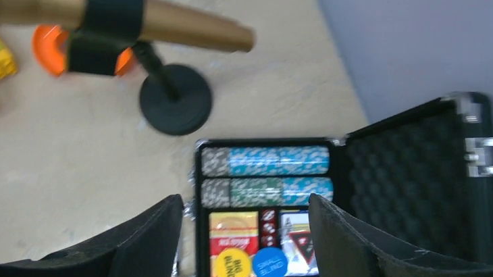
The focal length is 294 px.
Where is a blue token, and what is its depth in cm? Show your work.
Position in the image: (270, 264)
Edge pixels: (252, 264), (288, 264)
Apparent size = 288 - 252 = 36 px
Real size ≈ 4.8 cm
Depth = focal length × real size / apparent size = 294 × 4.8 / 36 = 39.2 cm
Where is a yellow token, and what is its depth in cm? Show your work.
Position in the image: (231, 266)
Edge pixels: (214, 266), (251, 266)
Apparent size = 251 - 214 = 37 px
Real size ≈ 5.0 cm
Depth = focal length × real size / apparent size = 294 × 5.0 / 37 = 39.7 cm
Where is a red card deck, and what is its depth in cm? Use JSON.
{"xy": [233, 229], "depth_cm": 40.6}
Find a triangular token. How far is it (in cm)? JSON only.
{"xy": [301, 246], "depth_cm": 40.4}
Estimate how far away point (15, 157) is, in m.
0.428
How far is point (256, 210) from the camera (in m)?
0.416
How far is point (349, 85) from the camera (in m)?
0.462
